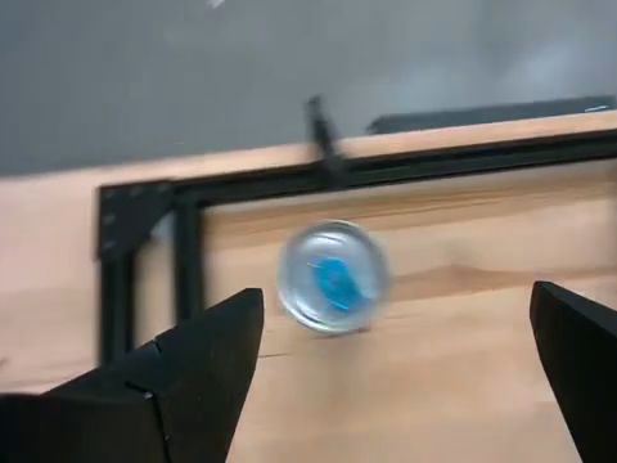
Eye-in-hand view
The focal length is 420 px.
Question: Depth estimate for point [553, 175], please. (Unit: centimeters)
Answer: about 32.0 centimeters

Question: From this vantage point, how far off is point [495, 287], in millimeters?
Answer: about 304 millimeters

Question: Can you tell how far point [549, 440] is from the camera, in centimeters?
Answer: about 27.4 centimeters

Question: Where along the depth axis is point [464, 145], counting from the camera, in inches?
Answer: about 12.7 inches

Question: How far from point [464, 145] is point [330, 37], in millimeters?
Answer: about 1075 millimeters

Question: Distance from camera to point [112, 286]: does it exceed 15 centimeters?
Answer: yes

